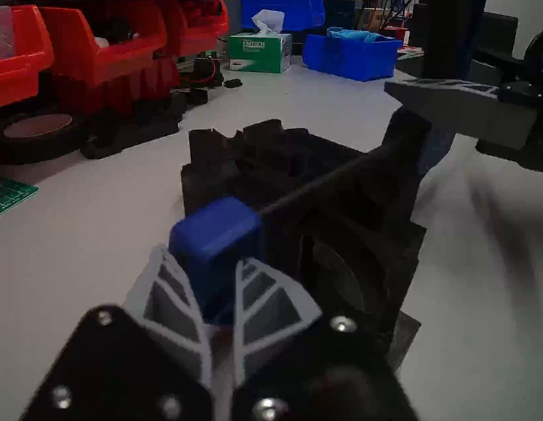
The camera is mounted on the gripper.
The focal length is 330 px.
> Check whether the point at (221, 394) lies at a greater depth than the point at (90, 207).
A) Yes
B) No
B
> Check whether the point at (249, 116) lies at a greater depth than the point at (16, 277).
A) Yes
B) No
A
> Check whether the point at (383, 309) lies at a greater depth than the point at (463, 141).
A) Yes
B) No
B
> The point at (13, 267) — depth?
A) 27.2 centimeters
B) 18.1 centimeters
B
> Report the point-to-point distance between the point at (13, 267) and the point at (463, 141).
A) 78.8 centimeters
B) 229.2 centimeters
C) 46.2 centimeters
D) 134.4 centimeters
C
